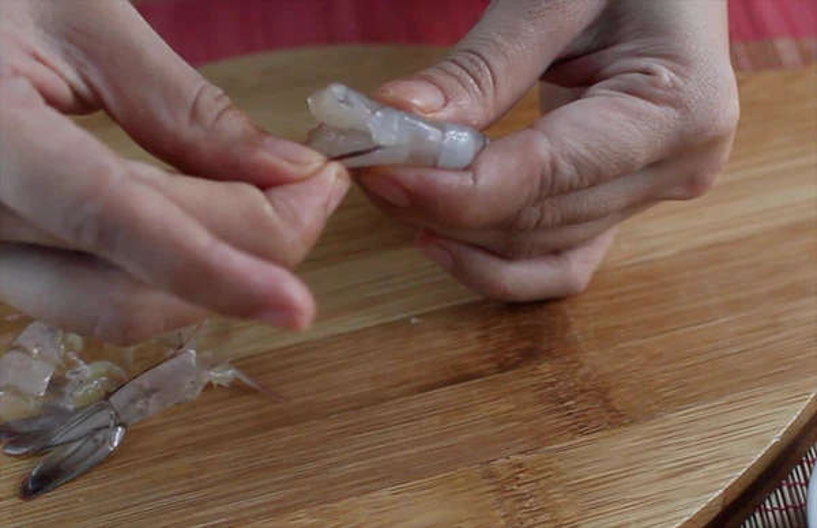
The raw shrimp at column 386, row 134 is roughly 1.2 cm across.
The estimate for the length of the shrimp tail at column 71, row 462 is 2.7 cm.
The distance separating the shrimp tail at column 71, row 462 and the raw shrimp at column 386, row 134 is roughly 10.0 cm.
The distance from the camera to the raw shrimp at column 386, row 134 is 26.4 cm.
